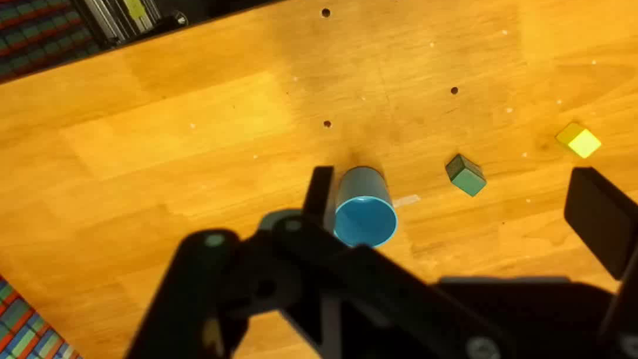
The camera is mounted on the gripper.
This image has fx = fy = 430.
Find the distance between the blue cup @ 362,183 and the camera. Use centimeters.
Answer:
About 53.2 centimeters
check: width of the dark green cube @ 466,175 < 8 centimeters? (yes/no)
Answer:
Yes
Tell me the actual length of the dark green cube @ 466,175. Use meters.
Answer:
About 0.055 meters
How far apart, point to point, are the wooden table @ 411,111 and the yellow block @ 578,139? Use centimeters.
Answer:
About 21.0 centimeters
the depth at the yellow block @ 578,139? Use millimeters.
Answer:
About 536 millimeters
